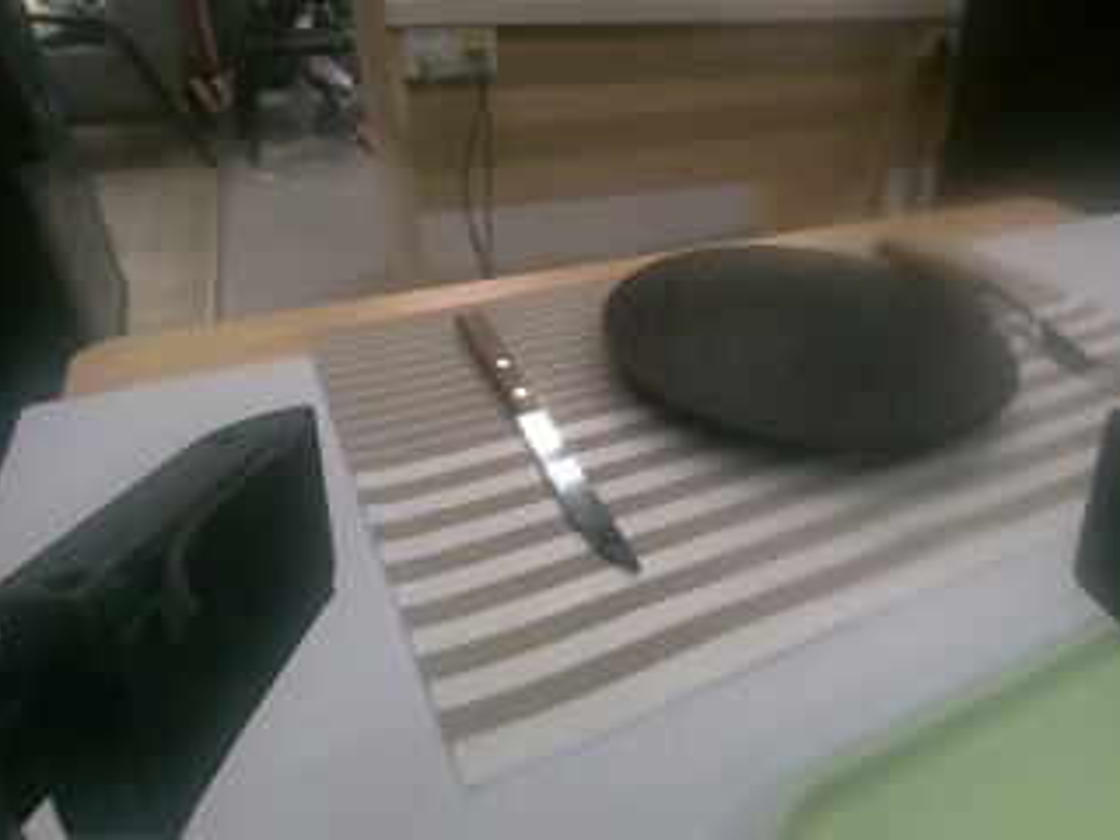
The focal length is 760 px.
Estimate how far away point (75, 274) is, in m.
1.26
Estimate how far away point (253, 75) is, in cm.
312.0
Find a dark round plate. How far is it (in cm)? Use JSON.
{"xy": [796, 341], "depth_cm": 41.1}
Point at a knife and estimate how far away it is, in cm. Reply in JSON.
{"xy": [582, 505], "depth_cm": 30.4}
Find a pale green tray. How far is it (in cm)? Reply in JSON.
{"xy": [1083, 754], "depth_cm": 22.1}
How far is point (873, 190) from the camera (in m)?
2.06
